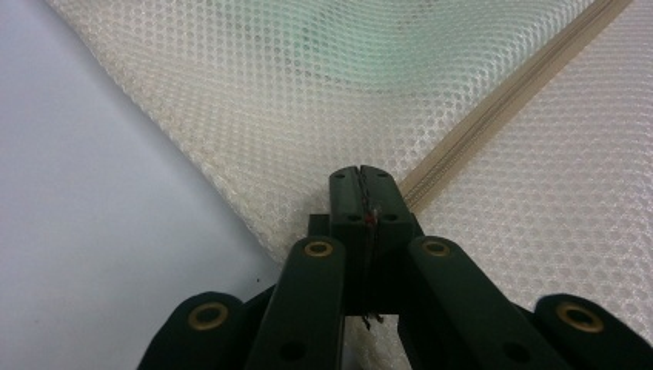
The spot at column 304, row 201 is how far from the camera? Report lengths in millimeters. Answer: Maybe 100 millimeters.
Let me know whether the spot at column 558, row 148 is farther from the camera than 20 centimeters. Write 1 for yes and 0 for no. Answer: 0
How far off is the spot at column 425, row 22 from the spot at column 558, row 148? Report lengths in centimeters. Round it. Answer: Close to 9 centimeters.
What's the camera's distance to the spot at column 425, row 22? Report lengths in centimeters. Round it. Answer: 17 centimeters, roughly.
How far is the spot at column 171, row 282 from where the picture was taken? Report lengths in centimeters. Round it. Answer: Roughly 10 centimeters from the viewpoint.
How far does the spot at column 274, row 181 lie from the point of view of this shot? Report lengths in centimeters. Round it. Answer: Estimated at 10 centimeters.
